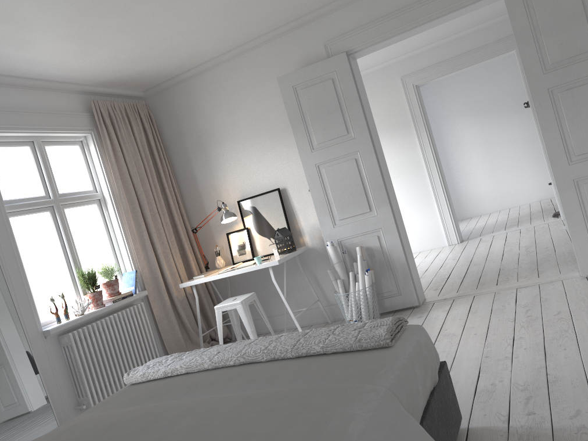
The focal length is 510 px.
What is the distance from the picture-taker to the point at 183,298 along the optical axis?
506 centimetres

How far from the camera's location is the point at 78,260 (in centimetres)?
439

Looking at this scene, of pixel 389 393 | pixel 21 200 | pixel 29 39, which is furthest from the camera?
pixel 21 200

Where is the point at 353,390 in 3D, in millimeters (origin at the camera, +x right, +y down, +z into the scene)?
(196, 557, 1687)

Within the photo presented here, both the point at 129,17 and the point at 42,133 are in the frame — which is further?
the point at 42,133

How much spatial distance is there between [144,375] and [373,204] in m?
2.65

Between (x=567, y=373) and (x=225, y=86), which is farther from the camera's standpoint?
(x=225, y=86)

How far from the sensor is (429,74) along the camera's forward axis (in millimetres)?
7189

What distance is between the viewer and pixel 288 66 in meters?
4.81

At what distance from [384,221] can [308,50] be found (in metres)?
1.71

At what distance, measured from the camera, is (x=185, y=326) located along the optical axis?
4.96 meters

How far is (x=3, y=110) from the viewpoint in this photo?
13.0 ft

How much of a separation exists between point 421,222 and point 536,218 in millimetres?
1683

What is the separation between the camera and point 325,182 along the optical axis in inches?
185

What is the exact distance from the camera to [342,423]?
4.83 ft

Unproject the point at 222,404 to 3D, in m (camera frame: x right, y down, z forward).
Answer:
(-0.24, 0.62, 1.74)

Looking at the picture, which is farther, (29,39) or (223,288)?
(223,288)

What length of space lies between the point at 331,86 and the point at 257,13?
88cm

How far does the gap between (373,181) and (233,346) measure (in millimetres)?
2486

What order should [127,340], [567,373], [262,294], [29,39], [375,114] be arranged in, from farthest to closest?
[375,114]
[262,294]
[127,340]
[29,39]
[567,373]

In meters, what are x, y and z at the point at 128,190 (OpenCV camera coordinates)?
(-1.55, -0.28, 4.83)

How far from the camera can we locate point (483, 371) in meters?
2.87

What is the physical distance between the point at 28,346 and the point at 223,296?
218 cm
